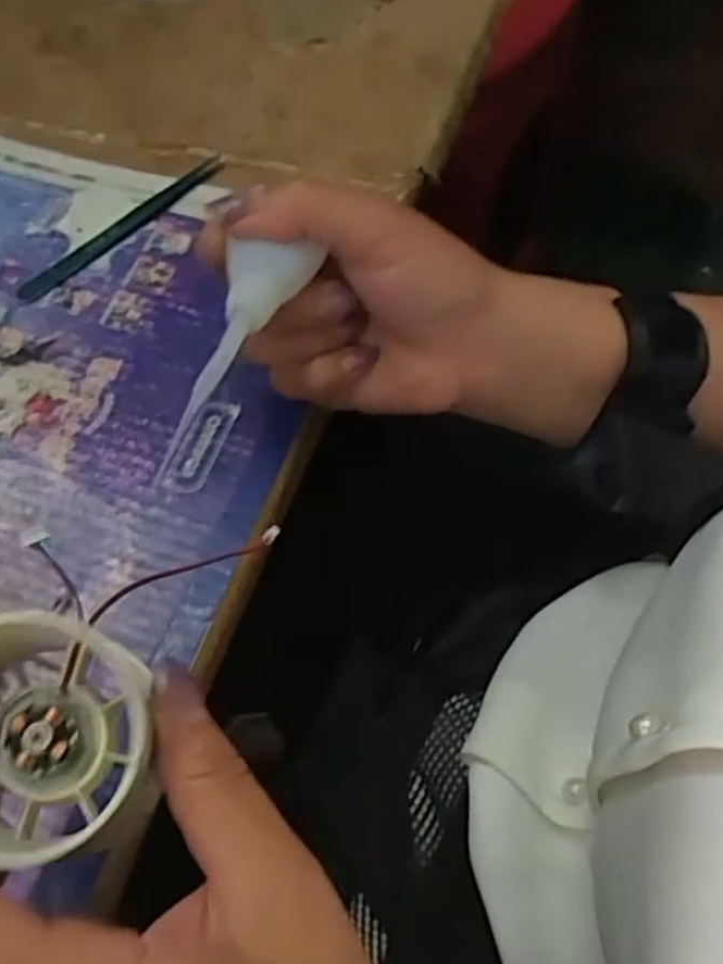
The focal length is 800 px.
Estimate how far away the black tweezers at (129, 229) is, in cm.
39.5
